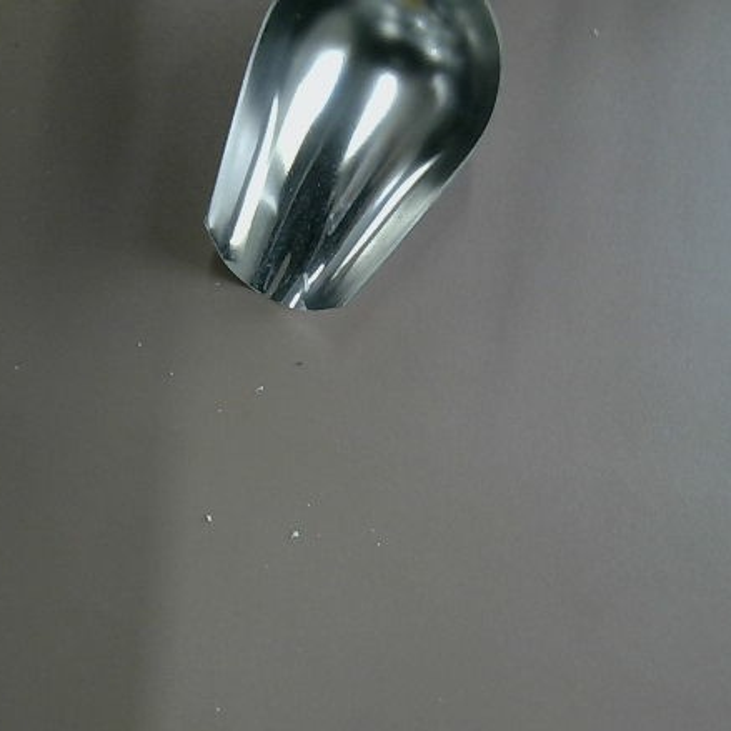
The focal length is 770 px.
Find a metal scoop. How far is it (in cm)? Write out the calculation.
Pixel: (368, 95)
Endpoints: (237, 111), (453, 172)
Size in pixels = √((453 - 237)² + (172 - 111)²) = 224 px
Real size ≈ 9.0 cm
Depth = focal length · real size / size in pixels = 770 · 9.0 / 224 = 30.9 cm
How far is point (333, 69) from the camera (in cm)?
30.9
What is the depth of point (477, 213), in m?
0.34
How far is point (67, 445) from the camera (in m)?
0.34
